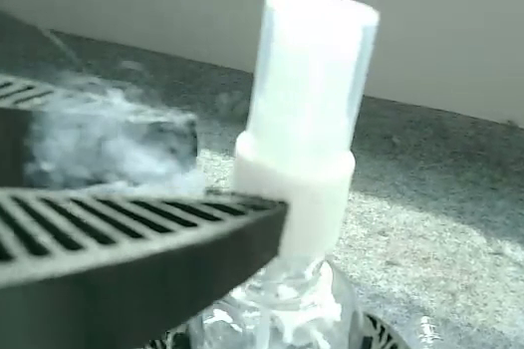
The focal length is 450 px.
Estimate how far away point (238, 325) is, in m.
0.096
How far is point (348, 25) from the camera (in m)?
0.062
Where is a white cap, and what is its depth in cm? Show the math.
Pixel: (295, 159)
Endpoints: (249, 115), (352, 133)
Apparent size = √((352 − 249)² + (133 − 115)²) = 105 px
Physical size ≈ 1.7 cm
Distance = focal length × physical size ÷ apparent size = 450 × 1.7 ÷ 105 = 7.3 cm
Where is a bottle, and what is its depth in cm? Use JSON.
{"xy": [277, 345], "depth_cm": 9.6}
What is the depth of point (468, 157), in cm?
37.1
